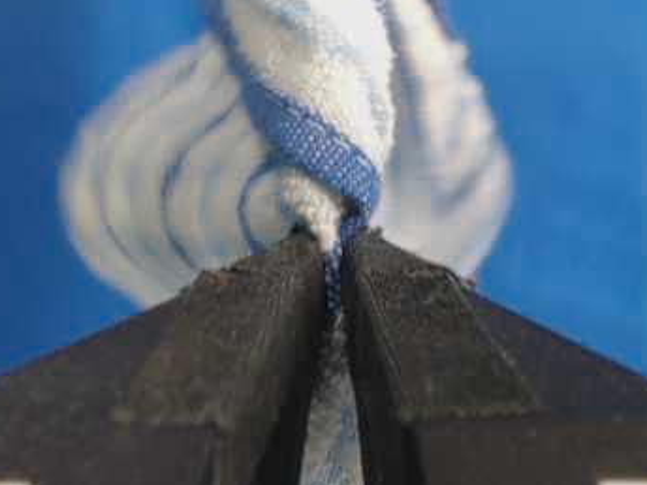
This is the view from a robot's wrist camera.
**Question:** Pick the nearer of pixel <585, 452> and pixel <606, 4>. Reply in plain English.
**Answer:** Should be pixel <585, 452>.

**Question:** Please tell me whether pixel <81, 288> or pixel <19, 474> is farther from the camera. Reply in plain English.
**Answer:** Farther: pixel <81, 288>

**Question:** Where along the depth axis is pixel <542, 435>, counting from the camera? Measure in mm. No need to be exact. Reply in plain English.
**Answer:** The camera is 91 millimeters from pixel <542, 435>.

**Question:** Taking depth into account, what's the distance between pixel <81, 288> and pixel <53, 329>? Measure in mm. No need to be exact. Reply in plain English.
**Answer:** Straight line: 16 millimeters.

